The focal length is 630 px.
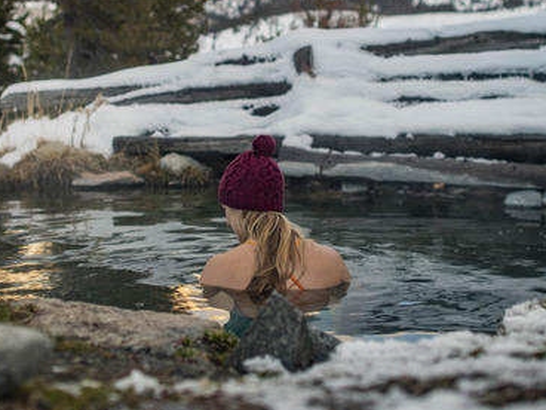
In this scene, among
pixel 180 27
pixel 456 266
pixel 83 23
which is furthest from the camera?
pixel 180 27

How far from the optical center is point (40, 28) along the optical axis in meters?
19.0

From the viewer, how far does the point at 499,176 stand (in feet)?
24.8

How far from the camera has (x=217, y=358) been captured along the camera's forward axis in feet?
7.85

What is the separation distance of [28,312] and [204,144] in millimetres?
7570

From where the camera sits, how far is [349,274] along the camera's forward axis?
14.1ft

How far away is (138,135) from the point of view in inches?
433

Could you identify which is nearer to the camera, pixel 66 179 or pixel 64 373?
pixel 64 373

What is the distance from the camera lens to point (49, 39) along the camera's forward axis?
67.0ft

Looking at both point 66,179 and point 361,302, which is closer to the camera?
point 361,302

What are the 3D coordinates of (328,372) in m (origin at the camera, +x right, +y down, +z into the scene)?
(0.16, 0.48, 1.86)

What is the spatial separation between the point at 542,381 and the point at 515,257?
3.66 m

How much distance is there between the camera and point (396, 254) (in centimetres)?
509

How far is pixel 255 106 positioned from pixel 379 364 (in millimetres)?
9361

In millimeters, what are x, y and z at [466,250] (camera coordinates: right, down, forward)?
(1581, 363, 5222)

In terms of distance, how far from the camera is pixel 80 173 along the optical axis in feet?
32.6

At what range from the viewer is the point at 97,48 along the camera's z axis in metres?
18.3

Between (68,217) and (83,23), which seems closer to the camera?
(68,217)

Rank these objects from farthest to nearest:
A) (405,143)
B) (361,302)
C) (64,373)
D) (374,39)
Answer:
(374,39), (405,143), (361,302), (64,373)

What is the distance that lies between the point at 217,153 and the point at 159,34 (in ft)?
33.3

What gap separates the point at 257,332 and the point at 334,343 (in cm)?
33

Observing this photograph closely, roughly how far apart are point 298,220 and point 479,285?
2.75m

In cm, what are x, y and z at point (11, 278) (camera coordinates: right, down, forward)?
(-177, 49, 419)
